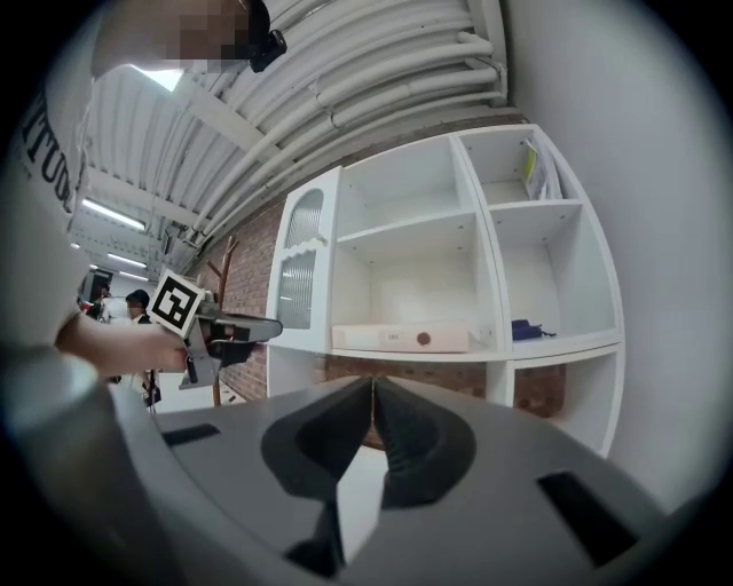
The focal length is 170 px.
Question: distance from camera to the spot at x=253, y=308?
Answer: The spot at x=253, y=308 appears at a camera distance of 119.1 centimeters.

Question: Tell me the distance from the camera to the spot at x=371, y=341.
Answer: The picture puts the spot at x=371, y=341 at a depth of 38.2 centimeters.

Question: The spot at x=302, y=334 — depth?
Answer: Seen from the camera, the spot at x=302, y=334 lies at a depth of 47.1 centimeters.

